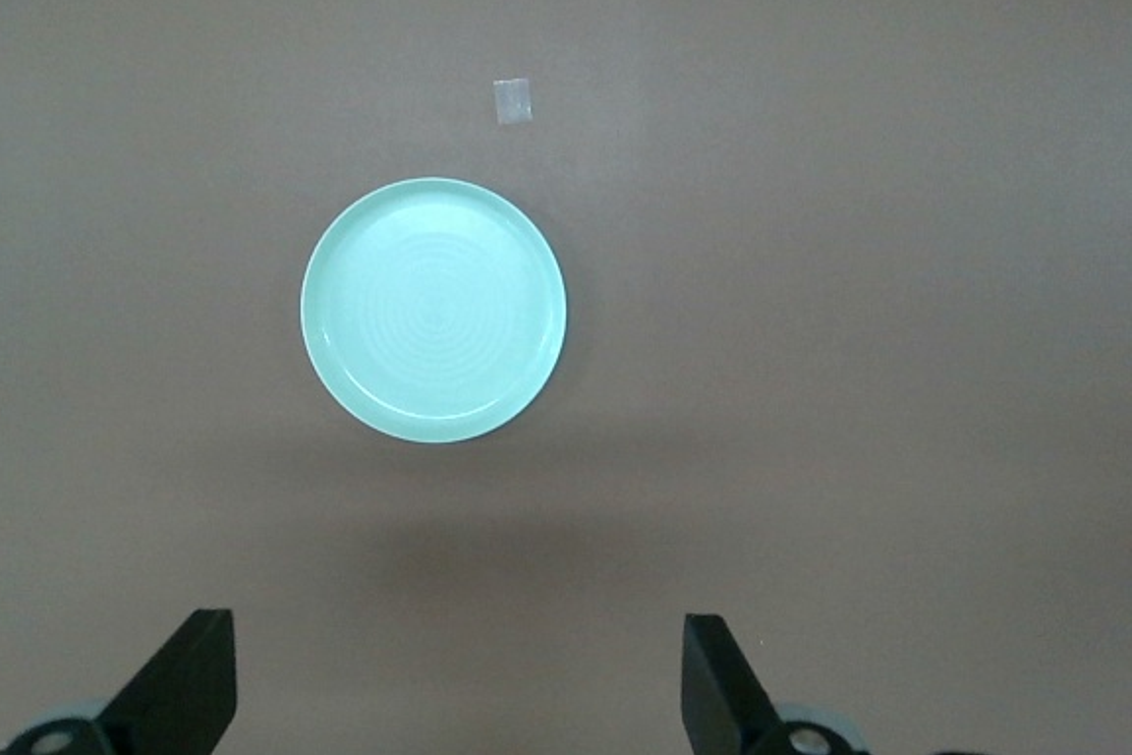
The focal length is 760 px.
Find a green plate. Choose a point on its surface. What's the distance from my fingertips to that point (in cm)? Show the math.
Where the fingertips would meet: pixel (461, 630), depth ≈ 16.4 cm
Green plate: pixel (431, 286), depth ≈ 53.9 cm
Ahead = object depth − fingertip depth = 53.9 − 16.4 = 37.5 cm
Right of the fingertips ≈ -4.5 cm
Down from the fingertips ≈ -10.2 cm
Total distance = √(ahead² + right² + down²) = √(37.5² + (-4.5)² + (-10.2)²) = 39.1 cm
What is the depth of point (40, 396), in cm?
54.8
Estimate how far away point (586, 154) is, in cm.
53.2
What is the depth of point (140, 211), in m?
0.535
